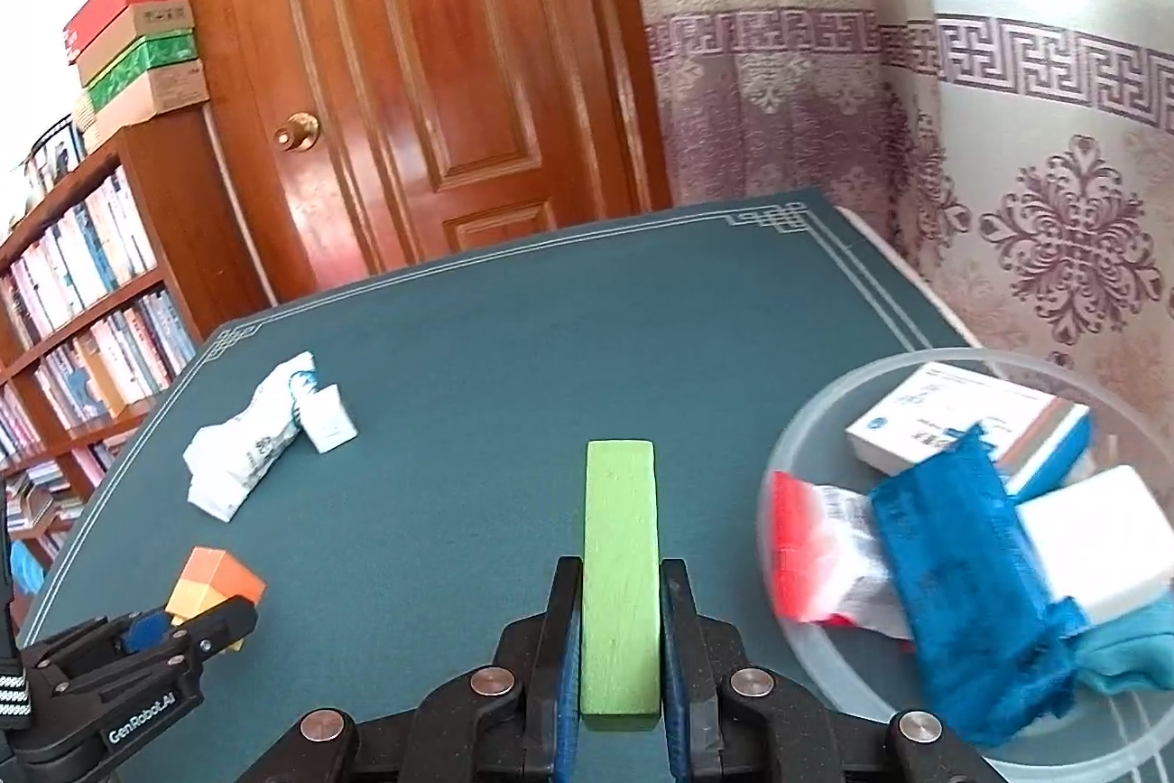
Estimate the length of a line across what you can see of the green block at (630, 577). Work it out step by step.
True size: about 1.5 cm
Endpoints: (582, 577), (658, 577)
Apparent size = 658 - 582 = 76 px
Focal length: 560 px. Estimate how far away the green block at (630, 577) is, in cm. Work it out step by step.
Depth = focal length * true size / apparent size = 560 * 1.5 / 76 = 11.1 cm
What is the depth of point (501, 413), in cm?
34.6
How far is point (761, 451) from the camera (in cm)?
28.2
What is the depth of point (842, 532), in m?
0.178
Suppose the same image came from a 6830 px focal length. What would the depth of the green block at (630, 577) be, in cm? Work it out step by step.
Depth = focal length * true size / apparent size = 6830 * 1.5 / 76 = 134.8 cm
